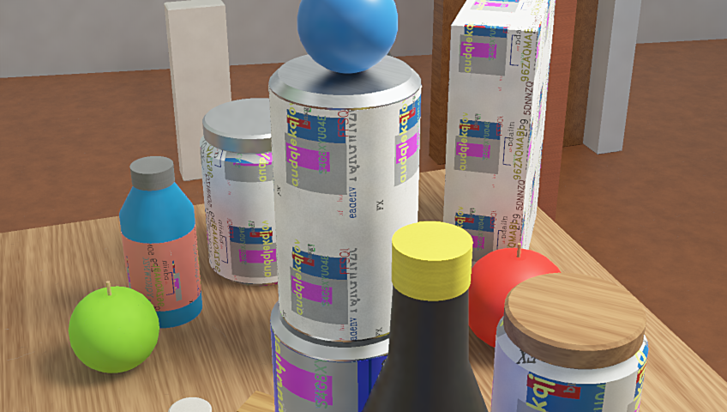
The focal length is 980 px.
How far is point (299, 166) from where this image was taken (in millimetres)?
416

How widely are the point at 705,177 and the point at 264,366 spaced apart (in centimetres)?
264.9

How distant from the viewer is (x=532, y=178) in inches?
30.43

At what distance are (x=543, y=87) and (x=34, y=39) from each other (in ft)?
11.228

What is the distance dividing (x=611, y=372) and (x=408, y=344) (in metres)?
0.172

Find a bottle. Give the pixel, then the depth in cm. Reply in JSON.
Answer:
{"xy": [161, 242], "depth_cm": 69.1}

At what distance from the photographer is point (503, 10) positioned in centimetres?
69.1

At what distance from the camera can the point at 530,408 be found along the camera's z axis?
0.515 metres

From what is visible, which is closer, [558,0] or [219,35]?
[558,0]

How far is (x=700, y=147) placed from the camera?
327.4 cm

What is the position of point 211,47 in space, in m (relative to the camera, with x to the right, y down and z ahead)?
(-0.446, -0.463, 2.880)

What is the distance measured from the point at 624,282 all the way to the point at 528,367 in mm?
2086

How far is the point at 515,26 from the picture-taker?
658 millimetres

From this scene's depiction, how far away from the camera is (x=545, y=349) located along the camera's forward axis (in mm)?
498

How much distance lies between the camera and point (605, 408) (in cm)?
50.6

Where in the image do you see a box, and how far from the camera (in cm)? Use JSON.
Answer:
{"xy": [496, 120], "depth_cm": 68.5}

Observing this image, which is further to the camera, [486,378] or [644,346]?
[486,378]

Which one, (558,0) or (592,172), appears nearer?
(558,0)

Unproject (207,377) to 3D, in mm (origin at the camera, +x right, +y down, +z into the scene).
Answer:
(-107, 117, 670)
